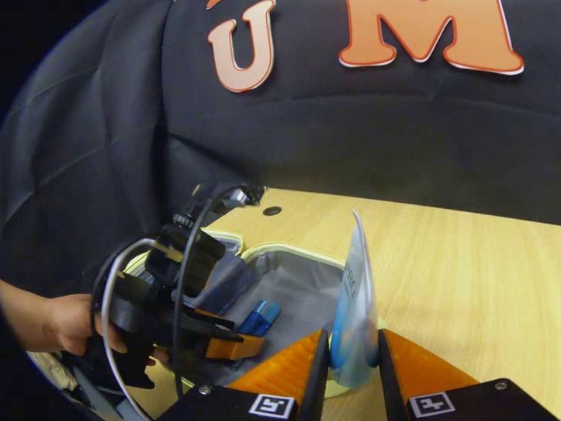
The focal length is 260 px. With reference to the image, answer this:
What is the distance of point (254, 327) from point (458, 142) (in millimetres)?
554

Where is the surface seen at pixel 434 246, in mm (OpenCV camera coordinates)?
(300, 75, 431)

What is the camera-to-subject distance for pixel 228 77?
0.604m

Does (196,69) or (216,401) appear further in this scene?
(196,69)

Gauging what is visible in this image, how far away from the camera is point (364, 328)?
0.102 metres

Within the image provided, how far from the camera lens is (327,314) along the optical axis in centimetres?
34.0

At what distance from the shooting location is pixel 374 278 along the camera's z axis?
400 mm

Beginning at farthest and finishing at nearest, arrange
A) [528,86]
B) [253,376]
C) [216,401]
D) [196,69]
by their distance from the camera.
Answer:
[196,69] → [528,86] → [253,376] → [216,401]

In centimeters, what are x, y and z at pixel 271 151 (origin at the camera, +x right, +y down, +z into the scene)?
(-3.2, -19.2, 72.5)

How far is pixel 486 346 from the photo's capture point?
0.697 ft

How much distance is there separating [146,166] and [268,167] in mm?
402

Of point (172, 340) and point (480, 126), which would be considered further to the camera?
point (480, 126)

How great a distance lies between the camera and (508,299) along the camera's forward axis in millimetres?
261

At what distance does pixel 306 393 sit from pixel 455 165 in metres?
0.578

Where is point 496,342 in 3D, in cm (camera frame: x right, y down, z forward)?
(28.5, 20.2, 20.7)

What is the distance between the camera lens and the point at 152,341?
164mm

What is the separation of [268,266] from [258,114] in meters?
0.465

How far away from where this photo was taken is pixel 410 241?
46.6 centimetres

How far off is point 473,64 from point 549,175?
12.96 inches

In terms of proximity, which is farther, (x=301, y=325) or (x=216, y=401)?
(x=301, y=325)

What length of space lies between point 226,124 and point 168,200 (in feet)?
1.158

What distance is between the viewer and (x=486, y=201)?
0.461 meters

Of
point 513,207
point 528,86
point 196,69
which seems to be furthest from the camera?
point 196,69
